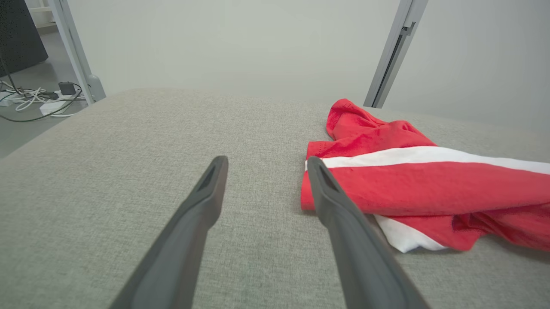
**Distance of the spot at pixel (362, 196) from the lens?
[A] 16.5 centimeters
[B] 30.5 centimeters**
A

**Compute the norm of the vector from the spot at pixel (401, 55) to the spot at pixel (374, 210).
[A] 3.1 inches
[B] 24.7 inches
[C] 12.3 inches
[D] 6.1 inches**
B

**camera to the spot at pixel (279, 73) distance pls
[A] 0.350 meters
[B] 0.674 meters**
B

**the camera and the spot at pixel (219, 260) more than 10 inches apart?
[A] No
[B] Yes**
A

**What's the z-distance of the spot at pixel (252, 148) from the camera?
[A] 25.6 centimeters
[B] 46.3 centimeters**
A

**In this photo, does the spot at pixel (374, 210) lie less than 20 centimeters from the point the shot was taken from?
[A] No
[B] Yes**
B

